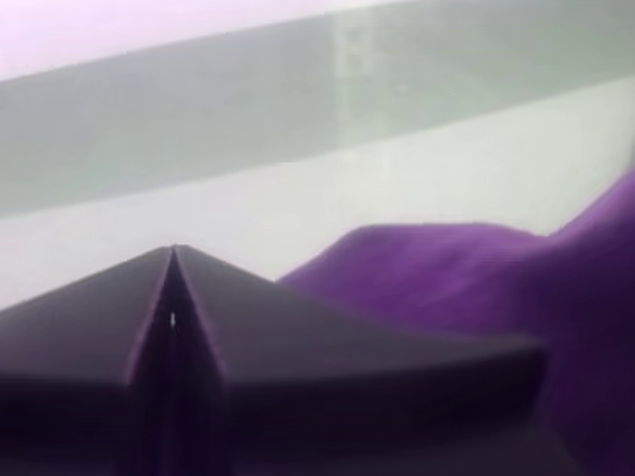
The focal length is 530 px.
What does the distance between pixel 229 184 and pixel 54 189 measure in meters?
0.116

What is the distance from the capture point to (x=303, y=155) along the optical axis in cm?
35.6

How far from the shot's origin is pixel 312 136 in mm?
352

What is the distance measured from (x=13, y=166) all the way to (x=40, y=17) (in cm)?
10.0

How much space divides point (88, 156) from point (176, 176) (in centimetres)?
5.9

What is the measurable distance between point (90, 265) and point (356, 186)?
189mm

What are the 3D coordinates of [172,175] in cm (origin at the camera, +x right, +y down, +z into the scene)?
(-9.4, -4.0, 33.4)

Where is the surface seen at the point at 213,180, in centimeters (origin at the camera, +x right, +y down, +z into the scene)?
(-6.8, -3.8, 34.4)

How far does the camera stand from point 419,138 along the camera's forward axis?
0.384m

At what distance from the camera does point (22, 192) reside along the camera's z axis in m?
0.308

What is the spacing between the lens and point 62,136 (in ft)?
0.968

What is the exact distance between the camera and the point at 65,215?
0.328 metres

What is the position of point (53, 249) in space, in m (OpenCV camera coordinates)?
(-0.172, 0.013, 0.322)

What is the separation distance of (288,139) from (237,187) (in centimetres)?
4.6

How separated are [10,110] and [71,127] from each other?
41mm

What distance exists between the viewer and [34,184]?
0.308 meters

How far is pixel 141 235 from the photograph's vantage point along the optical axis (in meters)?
0.337

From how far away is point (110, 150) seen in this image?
1.019 ft
